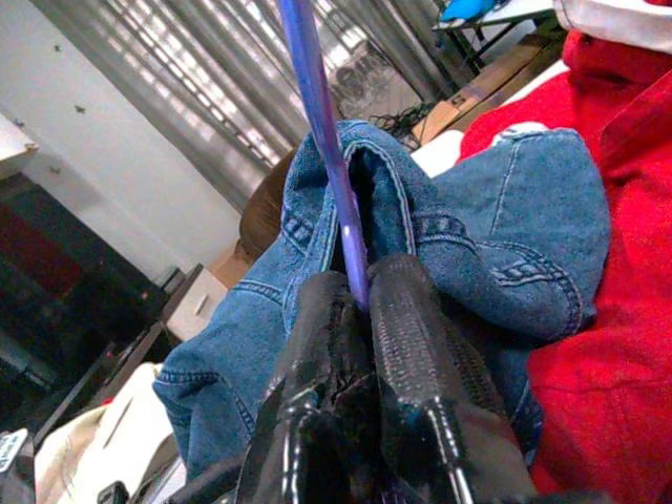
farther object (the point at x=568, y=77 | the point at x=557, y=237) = The point at x=568, y=77
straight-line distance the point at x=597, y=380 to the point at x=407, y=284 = 9.6 centimetres
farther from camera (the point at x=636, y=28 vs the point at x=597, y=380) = The point at x=636, y=28
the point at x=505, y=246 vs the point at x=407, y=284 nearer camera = The point at x=407, y=284
